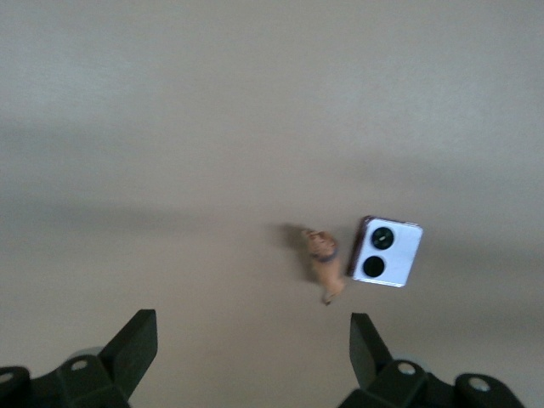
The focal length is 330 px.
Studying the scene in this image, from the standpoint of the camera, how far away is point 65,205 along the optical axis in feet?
1.280

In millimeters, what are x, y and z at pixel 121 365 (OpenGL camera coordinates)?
(-55, -57, -118)

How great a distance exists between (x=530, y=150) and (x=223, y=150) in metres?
0.390

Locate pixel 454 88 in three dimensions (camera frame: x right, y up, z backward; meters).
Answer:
(0.215, 0.142, -0.391)

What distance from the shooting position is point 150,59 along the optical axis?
358 millimetres

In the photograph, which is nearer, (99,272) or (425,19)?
(425,19)

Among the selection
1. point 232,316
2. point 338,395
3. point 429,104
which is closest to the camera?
point 429,104

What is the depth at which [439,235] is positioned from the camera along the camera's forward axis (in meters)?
0.437

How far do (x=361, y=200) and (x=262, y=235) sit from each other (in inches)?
5.24

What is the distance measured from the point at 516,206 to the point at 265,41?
38.7 cm

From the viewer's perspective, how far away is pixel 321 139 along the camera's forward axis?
394 millimetres

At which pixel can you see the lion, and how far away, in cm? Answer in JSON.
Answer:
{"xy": [325, 262], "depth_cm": 36.7}

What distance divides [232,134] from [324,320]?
0.914ft

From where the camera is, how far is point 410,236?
0.422m

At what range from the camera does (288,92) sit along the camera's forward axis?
0.377m

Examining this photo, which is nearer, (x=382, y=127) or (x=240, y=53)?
(x=240, y=53)

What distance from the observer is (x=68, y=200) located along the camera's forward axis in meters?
0.389

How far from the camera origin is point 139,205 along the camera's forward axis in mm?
397
